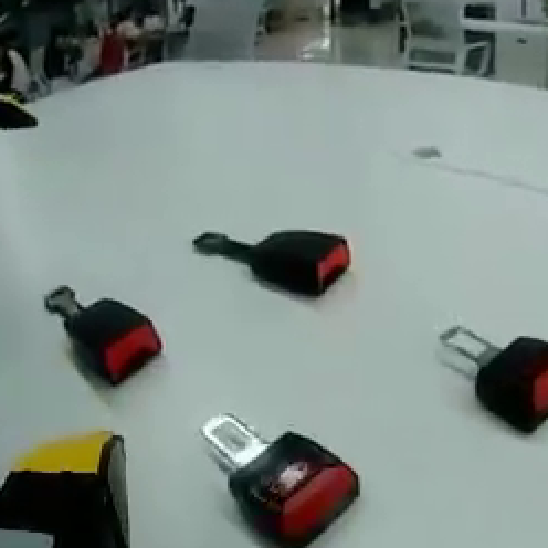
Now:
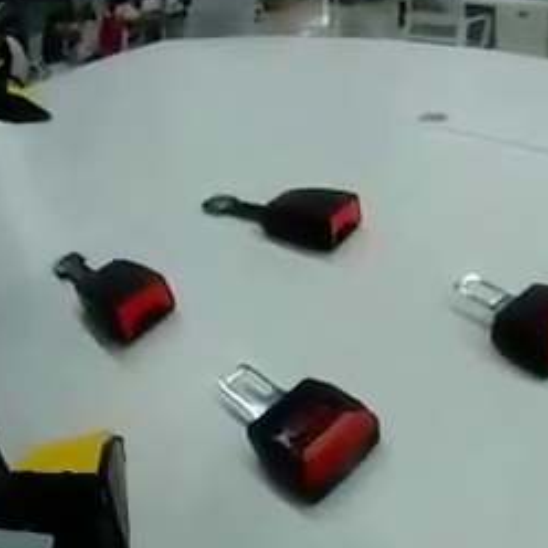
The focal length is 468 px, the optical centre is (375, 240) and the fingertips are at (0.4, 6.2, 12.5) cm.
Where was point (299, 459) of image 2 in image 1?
[280, 511]
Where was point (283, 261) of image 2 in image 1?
[271, 305]
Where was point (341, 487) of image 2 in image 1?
[322, 537]
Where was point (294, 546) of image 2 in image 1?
out of view
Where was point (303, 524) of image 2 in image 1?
out of view
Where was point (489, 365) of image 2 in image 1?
[472, 420]
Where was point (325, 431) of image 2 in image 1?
[306, 486]
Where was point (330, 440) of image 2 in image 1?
[310, 494]
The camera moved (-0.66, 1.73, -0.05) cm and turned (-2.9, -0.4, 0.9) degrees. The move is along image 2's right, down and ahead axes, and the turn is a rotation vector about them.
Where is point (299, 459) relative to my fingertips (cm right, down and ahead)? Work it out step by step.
Same point in image 1: (280, 511)
Lens distortion: too large to triangulate
Estimated depth: about 18.4 cm
Right of the camera: about -3.3 cm
Down from the camera: about 9.5 cm
Offset = (right, down, depth) - fingertips = (-3.3, 9.5, 18.4) - (0.4, 6.2, 12.5) = (-3.7, 3.3, 5.9) cm
Between the fingers? no
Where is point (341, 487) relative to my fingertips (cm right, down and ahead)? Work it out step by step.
Same point in image 1: (322, 537)
Lens distortion: too large to triangulate
Estimated depth: about 19.7 cm
Right of the camera: about -1.6 cm
Down from the camera: about 11.6 cm
Offset = (right, down, depth) - fingertips = (-1.6, 11.6, 19.7) - (0.4, 6.2, 12.5) = (-2.0, 5.4, 7.2) cm
Between the fingers? no
